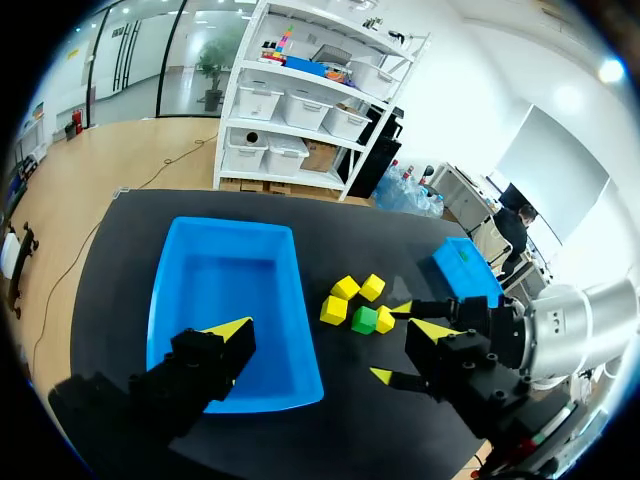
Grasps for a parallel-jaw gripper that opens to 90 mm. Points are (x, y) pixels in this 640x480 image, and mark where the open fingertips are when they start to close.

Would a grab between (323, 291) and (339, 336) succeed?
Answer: Yes

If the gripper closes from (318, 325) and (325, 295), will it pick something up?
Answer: Yes

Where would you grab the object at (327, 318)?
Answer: [[314, 308], [346, 317]]

